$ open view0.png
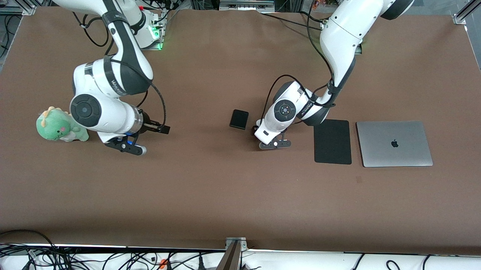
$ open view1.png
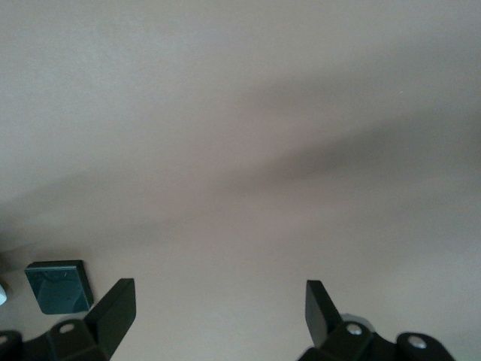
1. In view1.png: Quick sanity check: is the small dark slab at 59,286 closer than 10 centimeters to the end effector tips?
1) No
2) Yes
1
